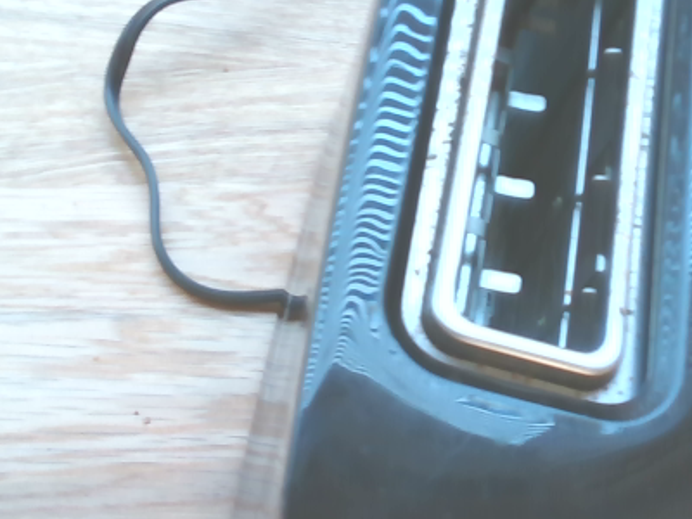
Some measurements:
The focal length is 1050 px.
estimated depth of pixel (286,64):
410 millimeters
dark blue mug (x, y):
not in the image
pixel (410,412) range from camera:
192 millimeters
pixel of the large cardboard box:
large cardboard box not visible
